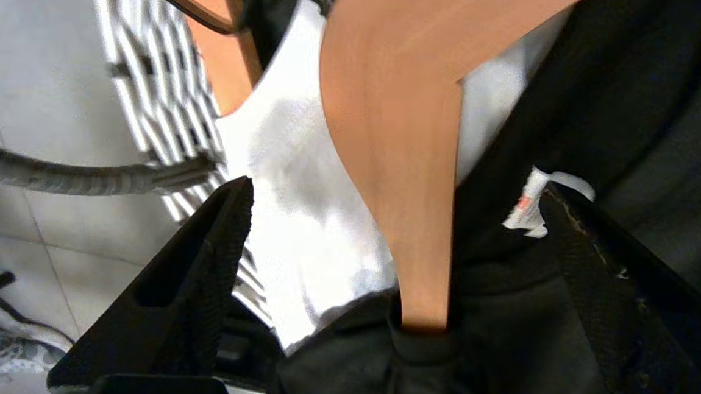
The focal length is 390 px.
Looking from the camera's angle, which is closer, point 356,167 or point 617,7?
point 617,7

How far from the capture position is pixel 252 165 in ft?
0.505

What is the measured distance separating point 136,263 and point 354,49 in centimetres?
74.9

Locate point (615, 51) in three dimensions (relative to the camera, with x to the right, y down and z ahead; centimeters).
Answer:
(6.9, -3.8, 10.0)

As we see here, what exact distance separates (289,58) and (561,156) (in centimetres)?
9.1

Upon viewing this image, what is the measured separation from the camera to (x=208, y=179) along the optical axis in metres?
0.210

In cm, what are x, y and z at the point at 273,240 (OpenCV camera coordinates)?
(-3.3, 1.9, 17.2)

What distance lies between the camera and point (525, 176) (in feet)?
0.402

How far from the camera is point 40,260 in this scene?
79.5cm

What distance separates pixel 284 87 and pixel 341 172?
0.035 m

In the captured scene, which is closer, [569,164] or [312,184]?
[569,164]

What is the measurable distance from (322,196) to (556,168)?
0.269 ft

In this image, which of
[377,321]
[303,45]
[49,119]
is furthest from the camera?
[49,119]

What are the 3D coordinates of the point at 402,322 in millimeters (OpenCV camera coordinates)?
(21, 51, 159)

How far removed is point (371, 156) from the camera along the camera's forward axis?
0.123 meters

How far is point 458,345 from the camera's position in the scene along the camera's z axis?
0.508 ft

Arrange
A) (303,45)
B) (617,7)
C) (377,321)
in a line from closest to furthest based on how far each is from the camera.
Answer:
(617,7) < (303,45) < (377,321)

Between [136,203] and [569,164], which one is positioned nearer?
[569,164]

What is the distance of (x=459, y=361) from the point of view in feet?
0.524

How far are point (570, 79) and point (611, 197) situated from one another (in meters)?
0.039

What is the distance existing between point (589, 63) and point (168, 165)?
0.595ft

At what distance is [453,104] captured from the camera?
0.360 feet

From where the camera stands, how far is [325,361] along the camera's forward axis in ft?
0.620
